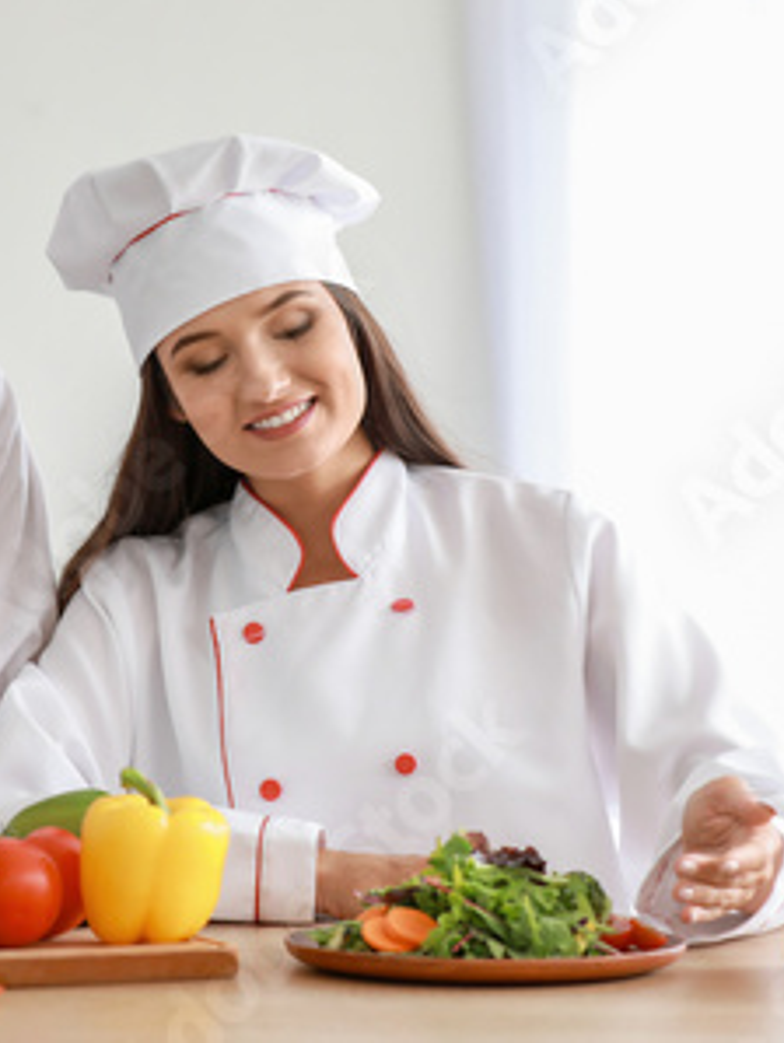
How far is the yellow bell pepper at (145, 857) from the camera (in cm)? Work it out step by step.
Edges: (134, 769), (134, 944)
Real size ≈ 14.6 cm
Size in the image = 944 − 769 = 175 px
Focal length ≈ 1970 px
Depth = focal length × real size ÷ size in the image = 1970 × 14.6 ÷ 175 = 164.4 cm
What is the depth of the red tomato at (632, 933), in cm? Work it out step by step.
Edges: (609, 921), (667, 944)
Real size ≈ 5.3 cm
Size in the image = √((667 − 609)² + (944 − 921)²) = 62 px
Depth = focal length × real size ÷ size in the image = 1970 × 5.3 ÷ 62 = 168.4 cm
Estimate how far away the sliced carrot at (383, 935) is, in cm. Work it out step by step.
Edges: (360, 922), (413, 949)
Real size ≈ 4.9 cm
Size in the image = √((413 − 360)² + (949 − 922)²) = 59 px
Depth = focal length × real size ÷ size in the image = 1970 × 4.9 ÷ 59 = 163.6 cm
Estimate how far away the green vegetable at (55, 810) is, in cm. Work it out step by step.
Edges: (2, 832), (108, 794)
Real size ≈ 10.5 cm
Size in the image = √((108 − 2)² + (832 − 794)²) = 113 px
Depth = focal length × real size ÷ size in the image = 1970 × 10.5 ÷ 113 = 183.1 cm
